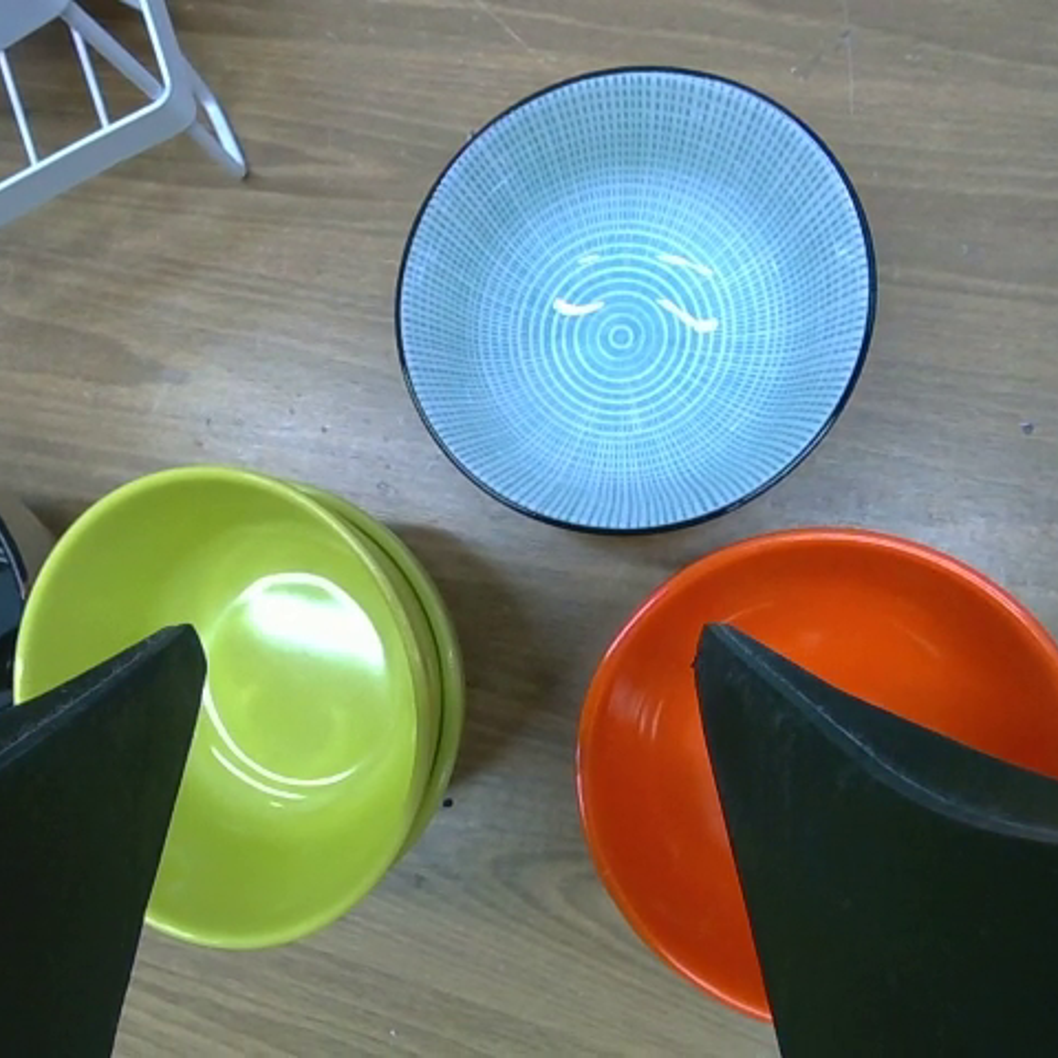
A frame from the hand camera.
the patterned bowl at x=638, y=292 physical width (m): 0.111
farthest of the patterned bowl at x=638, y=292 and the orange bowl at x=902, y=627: patterned bowl
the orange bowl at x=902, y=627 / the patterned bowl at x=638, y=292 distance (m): 0.115
